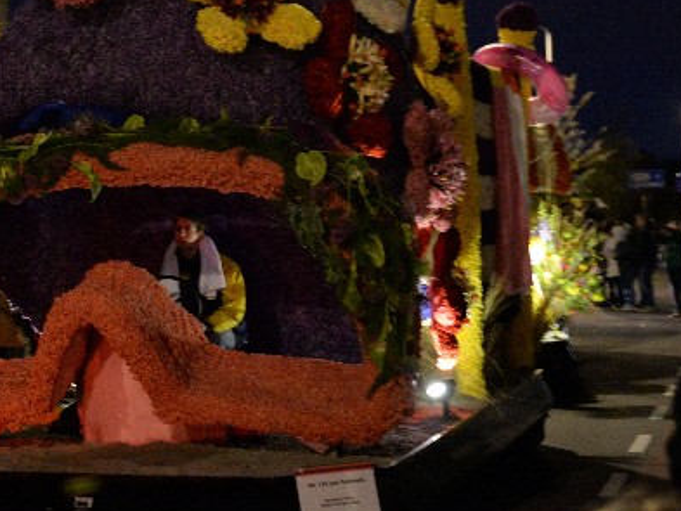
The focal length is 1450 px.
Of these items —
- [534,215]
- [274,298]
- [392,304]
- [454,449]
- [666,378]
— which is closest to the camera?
[392,304]

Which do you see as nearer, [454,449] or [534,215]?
[454,449]

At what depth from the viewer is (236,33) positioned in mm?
7202

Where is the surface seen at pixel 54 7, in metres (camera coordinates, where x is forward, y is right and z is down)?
(7.72, -1.55, -1.35)

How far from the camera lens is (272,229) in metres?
9.54

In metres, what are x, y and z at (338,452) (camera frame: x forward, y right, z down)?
(7.32, -0.02, 0.97)

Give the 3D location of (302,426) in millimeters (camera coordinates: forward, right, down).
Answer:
(7323, -195, 852)

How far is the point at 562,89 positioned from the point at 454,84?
2728mm

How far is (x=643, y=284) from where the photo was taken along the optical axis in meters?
29.8

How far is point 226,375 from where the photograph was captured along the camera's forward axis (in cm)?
774

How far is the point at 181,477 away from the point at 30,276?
2862 mm

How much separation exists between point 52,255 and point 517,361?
349 centimetres

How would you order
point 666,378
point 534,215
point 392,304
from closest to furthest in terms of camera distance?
point 392,304, point 534,215, point 666,378

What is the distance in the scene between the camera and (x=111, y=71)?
7355 millimetres

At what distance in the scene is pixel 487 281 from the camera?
32.5 ft

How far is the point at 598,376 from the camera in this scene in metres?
18.3

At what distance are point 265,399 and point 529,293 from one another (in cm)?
343

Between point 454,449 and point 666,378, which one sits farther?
point 666,378

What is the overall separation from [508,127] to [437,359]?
5.83ft

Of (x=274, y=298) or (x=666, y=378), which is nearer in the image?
(x=274, y=298)

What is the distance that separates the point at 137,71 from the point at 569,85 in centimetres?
556

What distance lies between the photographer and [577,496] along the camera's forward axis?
1038 cm

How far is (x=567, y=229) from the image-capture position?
12952 millimetres
